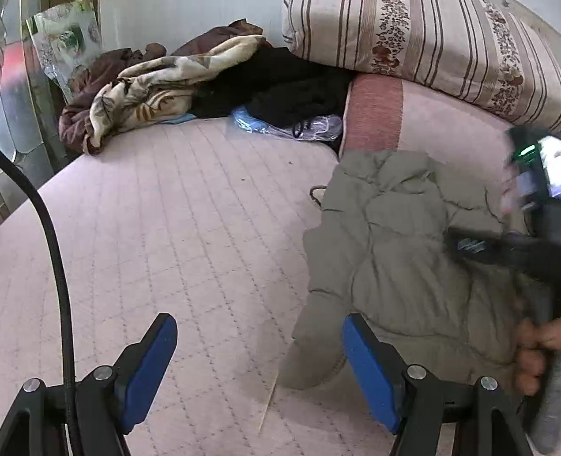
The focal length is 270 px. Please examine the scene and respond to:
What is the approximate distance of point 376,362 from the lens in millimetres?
78

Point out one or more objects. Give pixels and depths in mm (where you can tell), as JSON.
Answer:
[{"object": "bed", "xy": [156, 232], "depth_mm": 312}, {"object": "patterned blanket", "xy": [147, 91], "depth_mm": 490}, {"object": "striped bolster", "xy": [430, 34]}]

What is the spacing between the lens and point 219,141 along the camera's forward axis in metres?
0.496

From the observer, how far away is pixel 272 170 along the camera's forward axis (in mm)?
441

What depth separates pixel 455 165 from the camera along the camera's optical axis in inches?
17.47

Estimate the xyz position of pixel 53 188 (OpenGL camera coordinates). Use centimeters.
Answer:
(-42.2, 8.3, -37.4)

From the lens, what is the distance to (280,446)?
154 mm

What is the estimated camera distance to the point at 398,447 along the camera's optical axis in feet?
0.140

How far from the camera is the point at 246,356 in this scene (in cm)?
21.1

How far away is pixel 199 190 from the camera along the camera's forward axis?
385 mm

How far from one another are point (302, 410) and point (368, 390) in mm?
135

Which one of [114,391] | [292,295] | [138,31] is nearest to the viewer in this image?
[114,391]

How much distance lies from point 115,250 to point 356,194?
283 mm

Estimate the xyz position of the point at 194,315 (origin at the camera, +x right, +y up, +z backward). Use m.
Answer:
(-0.079, -0.081, -0.234)

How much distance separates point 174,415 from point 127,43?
109.9cm

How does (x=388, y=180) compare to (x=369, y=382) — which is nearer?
(x=369, y=382)

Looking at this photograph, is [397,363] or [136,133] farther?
[136,133]

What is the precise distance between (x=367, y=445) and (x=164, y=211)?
0.353m
